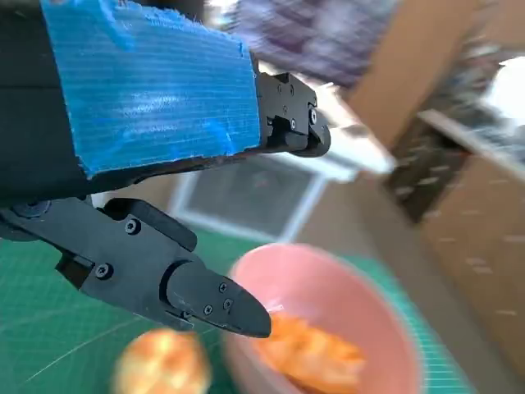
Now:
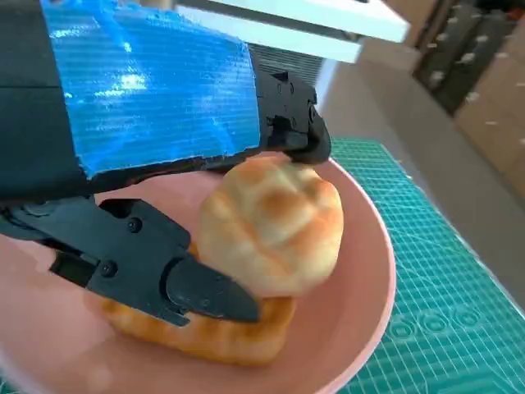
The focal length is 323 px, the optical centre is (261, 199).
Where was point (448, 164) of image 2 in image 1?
[413, 271]
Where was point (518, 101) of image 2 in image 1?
[470, 225]
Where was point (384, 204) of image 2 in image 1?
hidden
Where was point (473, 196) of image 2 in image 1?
[434, 304]
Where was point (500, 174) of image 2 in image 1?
[457, 286]
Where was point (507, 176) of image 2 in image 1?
[462, 289]
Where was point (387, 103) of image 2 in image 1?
[362, 207]
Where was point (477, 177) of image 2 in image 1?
[437, 287]
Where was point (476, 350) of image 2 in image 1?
out of view
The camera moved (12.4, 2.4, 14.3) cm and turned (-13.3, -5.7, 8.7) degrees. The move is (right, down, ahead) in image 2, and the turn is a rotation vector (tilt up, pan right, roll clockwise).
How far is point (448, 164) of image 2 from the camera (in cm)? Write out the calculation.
Match in image 1: (413, 271)
Lens distortion: small
With the camera's turn undone = (413, 271) rotated by (13.3, 5.7, -8.7) degrees = (455, 170)
Disparity in x = 455 - 448 = 7 px, too small to triangulate
Depth ≈ 193.1 cm
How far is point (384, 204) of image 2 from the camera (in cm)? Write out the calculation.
Match in image 1: hidden, so can't triangulate
Depth ≈ 36.1 cm
